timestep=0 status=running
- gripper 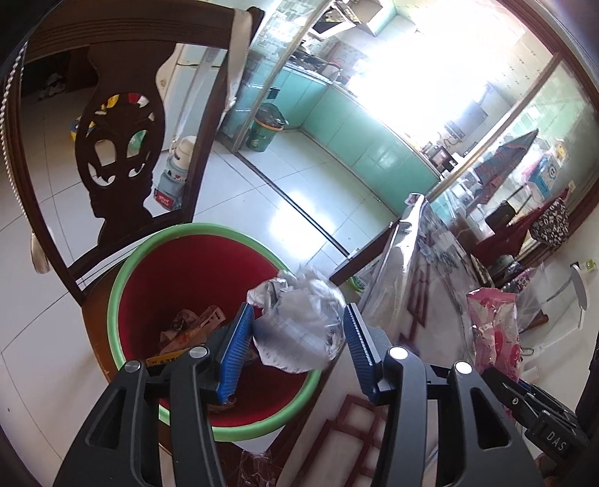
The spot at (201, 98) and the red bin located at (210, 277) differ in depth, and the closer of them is the red bin located at (210, 277).
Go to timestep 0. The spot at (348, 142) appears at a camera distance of 8.1 ft.
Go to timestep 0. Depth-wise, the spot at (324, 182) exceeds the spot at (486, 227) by 3.6 ft.
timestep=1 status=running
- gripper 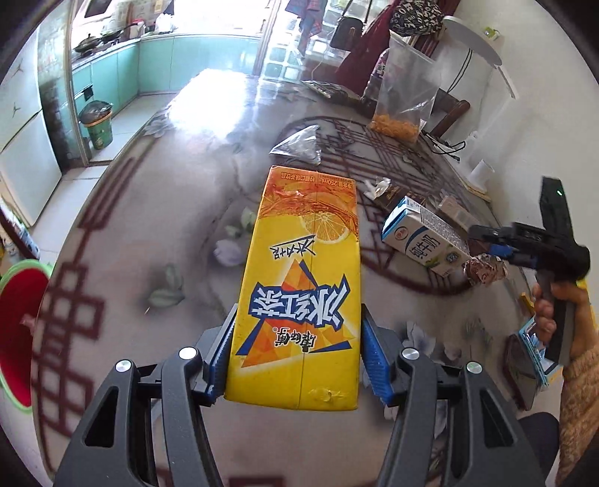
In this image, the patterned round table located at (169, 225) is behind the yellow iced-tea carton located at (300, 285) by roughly 0.3 ft.
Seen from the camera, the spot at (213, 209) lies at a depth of 0.7 ft.
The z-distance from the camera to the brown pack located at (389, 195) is 1.0 ft.
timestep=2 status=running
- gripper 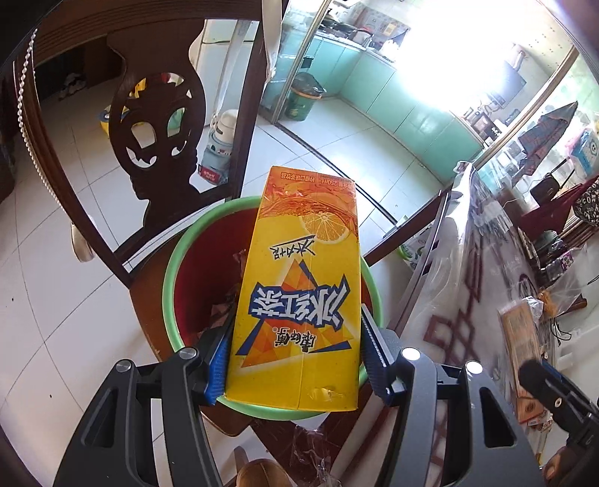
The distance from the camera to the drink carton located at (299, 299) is 0.3 ft.
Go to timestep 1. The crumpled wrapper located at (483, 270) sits 0.8 ft from the camera.
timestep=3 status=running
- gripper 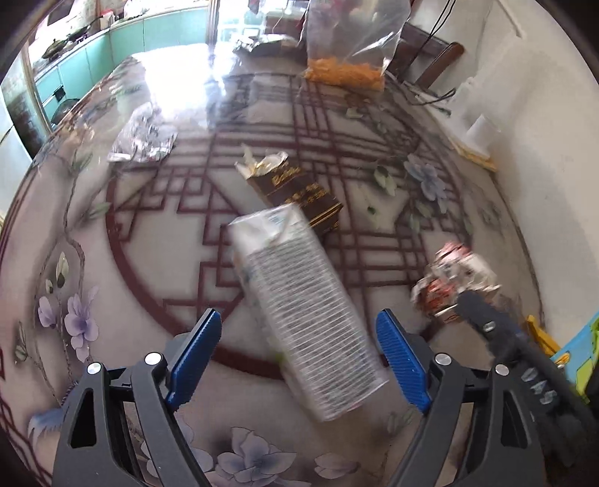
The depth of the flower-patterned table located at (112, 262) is 0.4 ft.
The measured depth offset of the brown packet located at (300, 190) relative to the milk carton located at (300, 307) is 0.2 ft.
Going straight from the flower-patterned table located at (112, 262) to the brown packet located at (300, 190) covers 0.5 ft.
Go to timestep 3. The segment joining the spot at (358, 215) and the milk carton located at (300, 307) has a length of 0.4 ft.
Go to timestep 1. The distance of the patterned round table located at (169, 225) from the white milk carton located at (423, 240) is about 0.9 ft.
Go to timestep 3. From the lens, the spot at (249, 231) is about 0.4 ft away.
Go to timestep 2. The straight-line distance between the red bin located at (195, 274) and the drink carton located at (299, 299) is 0.7 ft.
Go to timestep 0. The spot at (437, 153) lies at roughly 7.1 ft from the camera.
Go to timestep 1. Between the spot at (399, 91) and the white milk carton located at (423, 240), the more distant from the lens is the spot at (399, 91).
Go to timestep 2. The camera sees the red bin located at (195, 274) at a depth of 0.9 ft.
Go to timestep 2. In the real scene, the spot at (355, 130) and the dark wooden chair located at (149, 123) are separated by 7.0 ft, point to point.
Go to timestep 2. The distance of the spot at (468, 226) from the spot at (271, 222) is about 1.2 ft.
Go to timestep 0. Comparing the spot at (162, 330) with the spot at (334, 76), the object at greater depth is the spot at (334, 76).
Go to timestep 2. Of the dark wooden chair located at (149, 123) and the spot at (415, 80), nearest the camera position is the dark wooden chair located at (149, 123).
